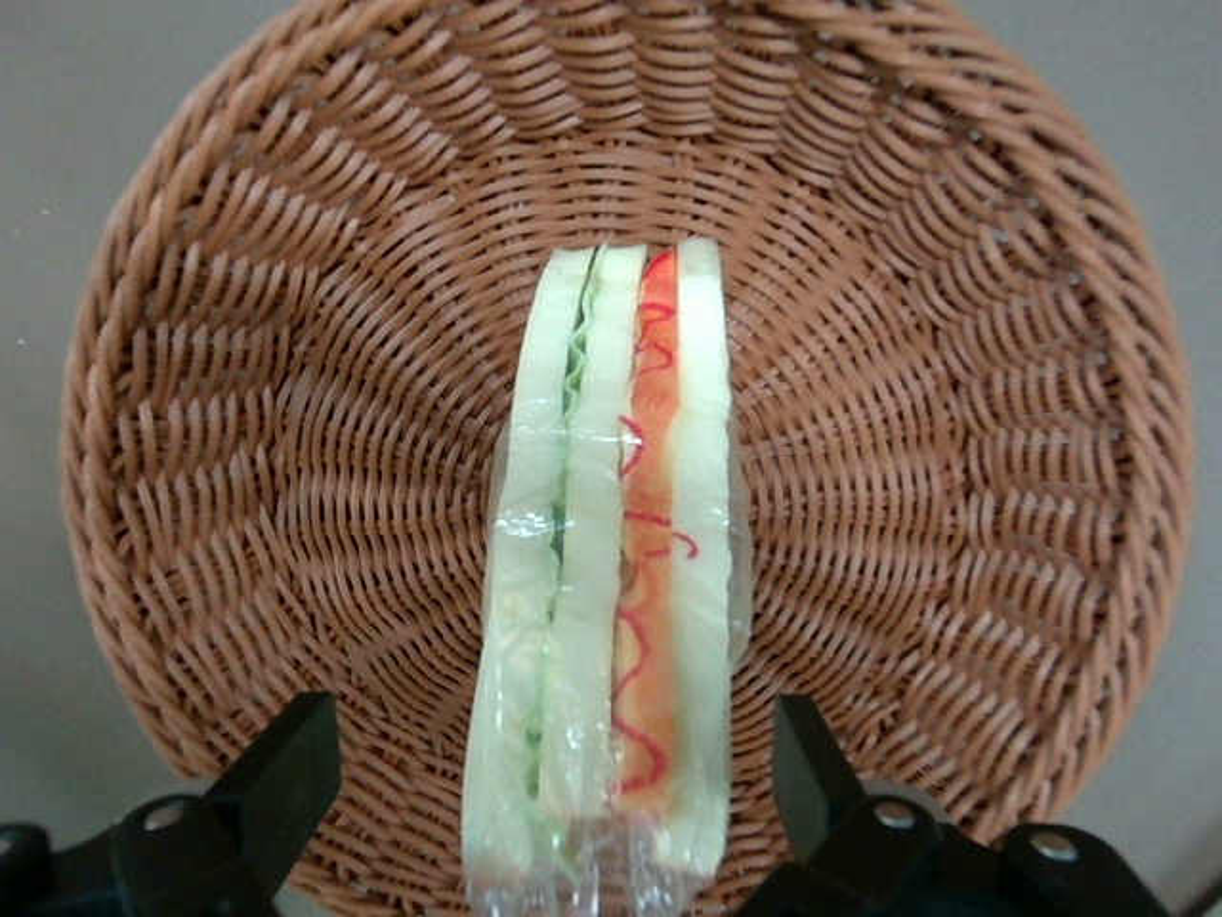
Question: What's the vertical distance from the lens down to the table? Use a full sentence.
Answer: The camera is 240mm above the table.

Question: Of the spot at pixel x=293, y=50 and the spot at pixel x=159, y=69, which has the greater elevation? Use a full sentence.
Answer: Of the spot at pixel x=293, y=50 and the spot at pixel x=159, y=69, the spot at pixel x=293, y=50 is higher.

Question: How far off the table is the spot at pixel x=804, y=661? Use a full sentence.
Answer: Relative to the table, the height of the spot at pixel x=804, y=661 is 16mm.

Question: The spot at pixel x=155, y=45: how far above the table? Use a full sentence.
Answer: Relative to the table, the height of the spot at pixel x=155, y=45 is 0mm.

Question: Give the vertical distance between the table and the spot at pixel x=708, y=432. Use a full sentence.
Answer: The spot at pixel x=708, y=432 is 75mm above the table.

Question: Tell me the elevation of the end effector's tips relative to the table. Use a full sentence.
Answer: The fingertips are 92mm off the table.

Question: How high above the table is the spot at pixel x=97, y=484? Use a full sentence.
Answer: The spot at pixel x=97, y=484 is 56mm above the table.

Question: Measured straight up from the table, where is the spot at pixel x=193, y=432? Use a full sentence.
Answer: The spot at pixel x=193, y=432 is 35mm above the table.

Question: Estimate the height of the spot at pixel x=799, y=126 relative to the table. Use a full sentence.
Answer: Measured up from the table, the spot at pixel x=799, y=126 is at 30mm.

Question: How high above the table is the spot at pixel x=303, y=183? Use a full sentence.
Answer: Relative to the table, the height of the spot at pixel x=303, y=183 is 36mm.

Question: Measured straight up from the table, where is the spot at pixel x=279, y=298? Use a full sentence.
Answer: Measured up from the table, the spot at pixel x=279, y=298 is at 22mm.

